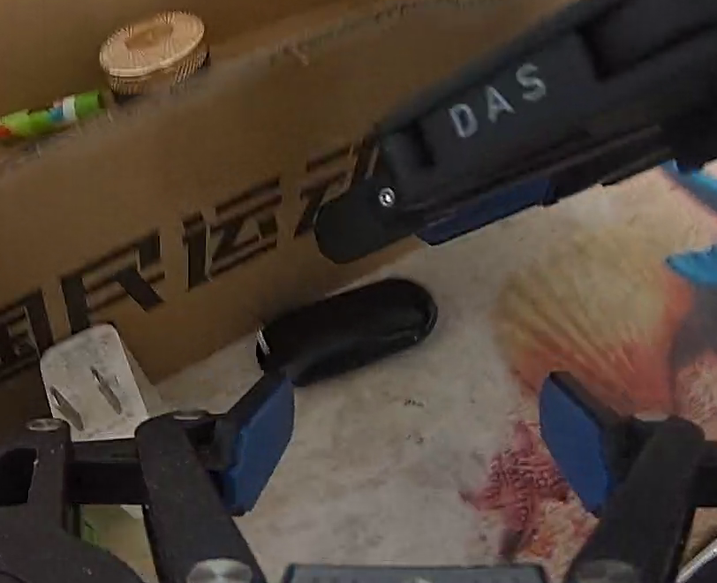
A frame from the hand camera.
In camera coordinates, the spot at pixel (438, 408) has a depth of 0.222 metres.
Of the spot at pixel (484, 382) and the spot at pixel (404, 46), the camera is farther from the spot at pixel (484, 382).
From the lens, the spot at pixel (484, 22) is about 0.193 metres away.
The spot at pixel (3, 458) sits 0.087 metres from the camera.
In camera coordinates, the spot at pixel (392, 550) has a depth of 0.193 metres.
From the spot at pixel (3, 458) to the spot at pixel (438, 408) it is 0.158 metres.
